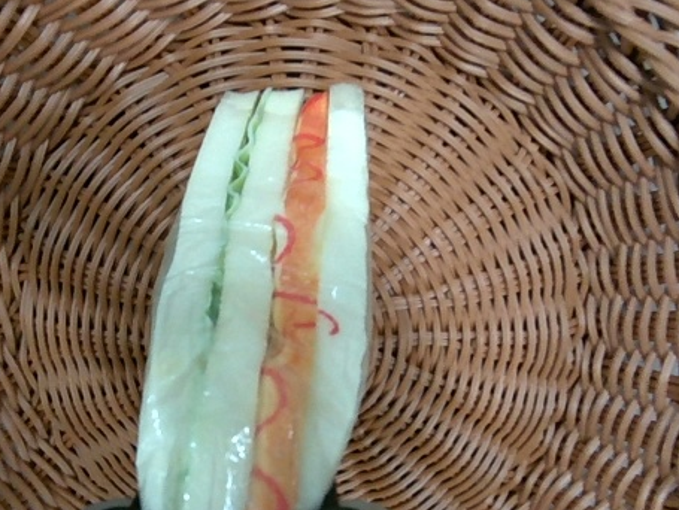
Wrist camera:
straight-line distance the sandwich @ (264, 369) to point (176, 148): 10 centimetres
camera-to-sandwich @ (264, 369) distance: 13 centimetres
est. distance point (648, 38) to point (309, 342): 12 centimetres
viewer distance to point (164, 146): 21 centimetres
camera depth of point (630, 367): 21 centimetres
